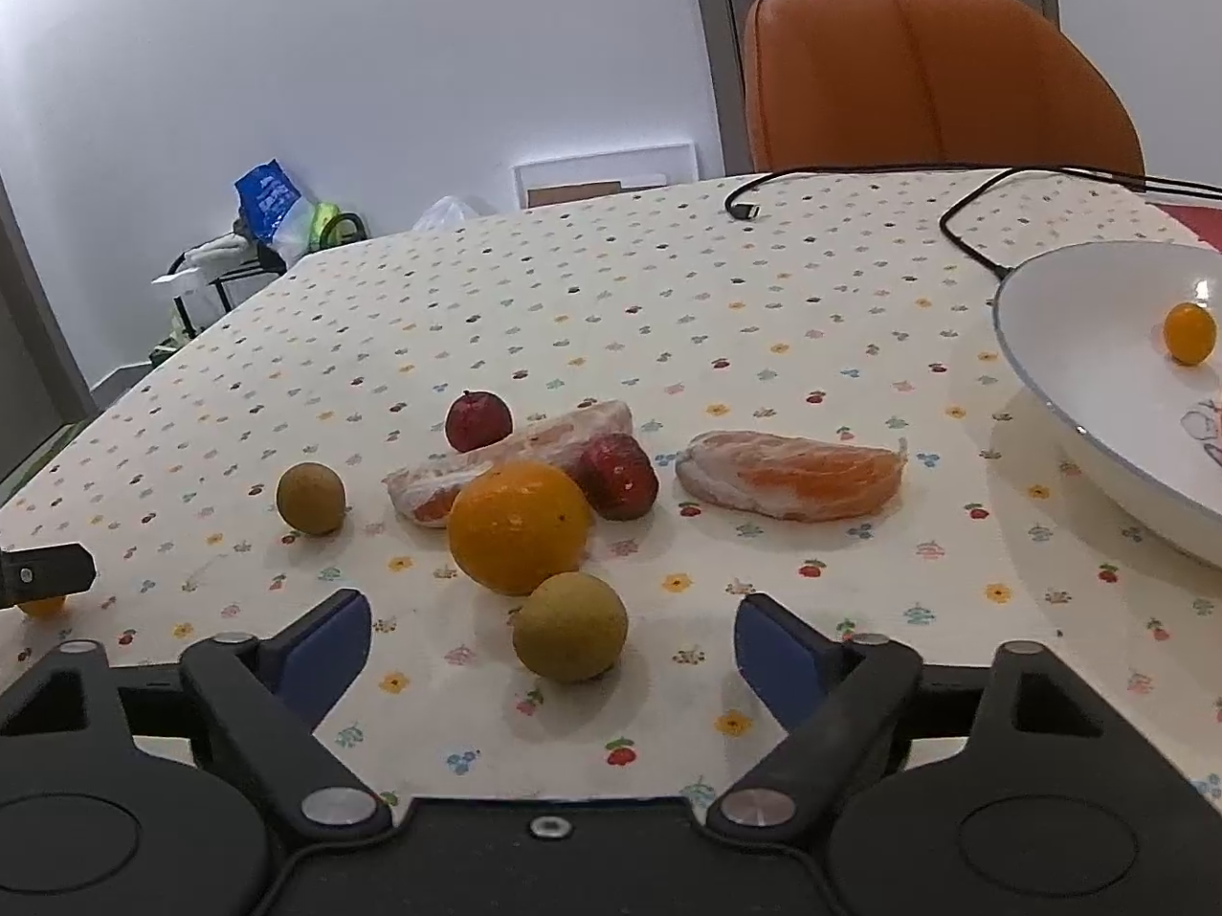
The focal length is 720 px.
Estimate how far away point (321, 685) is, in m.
0.108
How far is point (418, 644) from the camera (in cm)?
19.1
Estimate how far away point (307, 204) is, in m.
1.822
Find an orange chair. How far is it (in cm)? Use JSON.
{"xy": [937, 81], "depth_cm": 58.0}
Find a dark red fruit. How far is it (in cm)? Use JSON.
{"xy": [620, 476], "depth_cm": 20.9}
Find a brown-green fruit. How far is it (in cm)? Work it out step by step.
Location: (568, 626)
Edge pixels: (531, 671), (613, 589)
Apparent size = sqrt((613 - 531)^2 + (671 - 589)^2) = 116 px
True size ≈ 2.7 cm
Depth = focal length * true size / apparent size = 720 * 2.7 / 116 = 16.8 cm
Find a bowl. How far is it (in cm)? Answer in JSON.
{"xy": [1105, 392], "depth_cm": 20.1}
